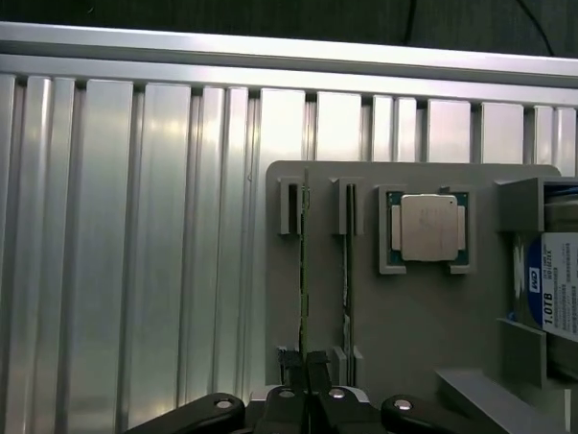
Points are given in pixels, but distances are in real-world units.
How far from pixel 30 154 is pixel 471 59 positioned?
317 millimetres

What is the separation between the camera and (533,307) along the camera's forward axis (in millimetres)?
235

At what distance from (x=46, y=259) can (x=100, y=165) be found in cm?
7.3

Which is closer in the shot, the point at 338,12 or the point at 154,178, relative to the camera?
the point at 154,178

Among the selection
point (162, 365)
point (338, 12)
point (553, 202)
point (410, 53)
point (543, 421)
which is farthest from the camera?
point (338, 12)

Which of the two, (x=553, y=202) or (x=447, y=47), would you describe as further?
(x=447, y=47)

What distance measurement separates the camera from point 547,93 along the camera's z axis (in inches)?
10.91

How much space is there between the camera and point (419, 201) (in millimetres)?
245

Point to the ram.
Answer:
[304,275]

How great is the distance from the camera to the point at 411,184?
0.259 metres

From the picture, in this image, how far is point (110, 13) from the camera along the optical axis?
3.590 ft

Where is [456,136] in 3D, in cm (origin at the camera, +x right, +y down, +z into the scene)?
(12.0, -5.7, 27.0)

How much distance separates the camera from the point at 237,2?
3.687 ft

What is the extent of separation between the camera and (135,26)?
109.6 cm

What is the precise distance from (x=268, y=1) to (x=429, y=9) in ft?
1.637

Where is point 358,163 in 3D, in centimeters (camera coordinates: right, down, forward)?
(4.7, -3.6, 25.9)

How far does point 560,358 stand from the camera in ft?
0.700

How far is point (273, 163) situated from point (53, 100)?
157 mm
